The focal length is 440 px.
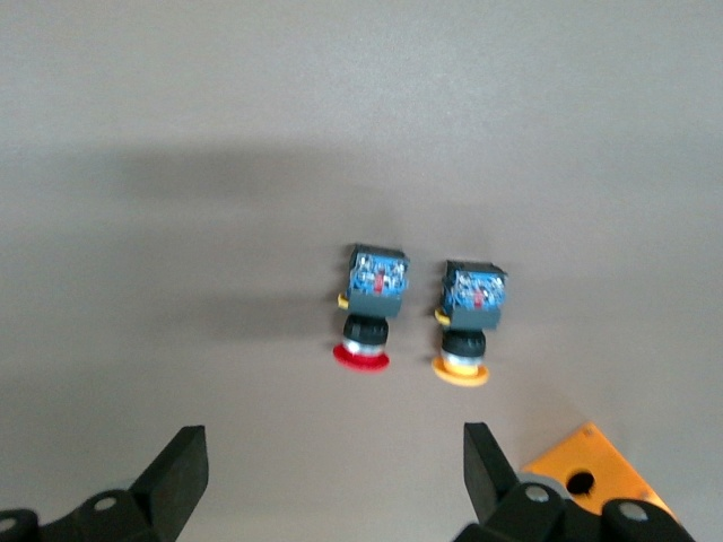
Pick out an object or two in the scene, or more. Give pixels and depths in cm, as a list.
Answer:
- twin button [588,480]: 30.7 cm

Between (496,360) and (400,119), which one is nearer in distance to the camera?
(400,119)

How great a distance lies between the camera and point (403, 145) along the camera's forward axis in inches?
10.38

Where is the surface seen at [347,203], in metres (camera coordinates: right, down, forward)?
(-0.010, -0.043, 0.273)

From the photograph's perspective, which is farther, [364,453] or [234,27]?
[364,453]

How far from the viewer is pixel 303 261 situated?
0.928 ft

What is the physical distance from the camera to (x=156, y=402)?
1.009ft

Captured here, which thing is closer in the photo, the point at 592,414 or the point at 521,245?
the point at 521,245

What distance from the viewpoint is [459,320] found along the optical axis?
272 mm

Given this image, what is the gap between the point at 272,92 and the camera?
0.250m

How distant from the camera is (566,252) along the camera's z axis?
292 millimetres

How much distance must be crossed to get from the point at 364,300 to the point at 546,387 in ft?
0.539

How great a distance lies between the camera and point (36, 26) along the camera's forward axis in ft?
0.761

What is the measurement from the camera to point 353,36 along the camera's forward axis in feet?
0.798

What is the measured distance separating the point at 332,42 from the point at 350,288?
141mm

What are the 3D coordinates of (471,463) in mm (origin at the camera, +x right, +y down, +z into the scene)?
(34, 60, 138)

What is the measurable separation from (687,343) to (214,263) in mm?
343

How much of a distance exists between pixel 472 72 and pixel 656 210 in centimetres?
15.5
